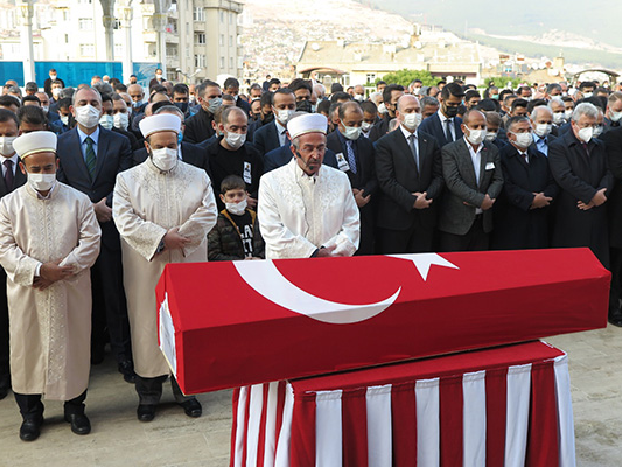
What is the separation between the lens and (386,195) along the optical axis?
20.5ft

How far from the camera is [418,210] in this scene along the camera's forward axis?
6.25 metres

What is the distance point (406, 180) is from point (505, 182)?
3.08 feet

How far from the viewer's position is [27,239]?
13.5ft

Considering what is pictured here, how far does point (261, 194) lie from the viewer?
157 inches

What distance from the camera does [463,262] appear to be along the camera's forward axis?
120 inches

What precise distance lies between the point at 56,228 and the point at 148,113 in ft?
8.62

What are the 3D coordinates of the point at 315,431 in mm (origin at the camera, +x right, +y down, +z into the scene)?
(17, 707, 2588)

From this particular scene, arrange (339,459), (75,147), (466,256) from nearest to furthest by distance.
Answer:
(339,459) → (466,256) → (75,147)

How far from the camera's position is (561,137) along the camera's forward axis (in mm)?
6378

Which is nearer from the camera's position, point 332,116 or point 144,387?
point 144,387

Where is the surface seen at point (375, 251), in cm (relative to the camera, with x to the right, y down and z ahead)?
(57, 16, 646)

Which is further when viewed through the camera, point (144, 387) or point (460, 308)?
point (144, 387)

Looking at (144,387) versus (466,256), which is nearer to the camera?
(466,256)

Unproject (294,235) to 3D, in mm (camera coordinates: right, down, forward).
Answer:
(-88, 9, 3889)

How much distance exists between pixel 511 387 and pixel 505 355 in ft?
0.41

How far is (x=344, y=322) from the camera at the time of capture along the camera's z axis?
257 centimetres

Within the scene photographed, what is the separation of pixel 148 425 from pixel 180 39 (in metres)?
74.5

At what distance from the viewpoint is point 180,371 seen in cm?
239

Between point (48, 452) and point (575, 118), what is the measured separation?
193 inches

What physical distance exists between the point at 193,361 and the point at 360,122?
387 cm

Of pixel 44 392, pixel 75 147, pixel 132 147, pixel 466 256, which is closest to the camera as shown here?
pixel 466 256

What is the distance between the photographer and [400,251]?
634 centimetres
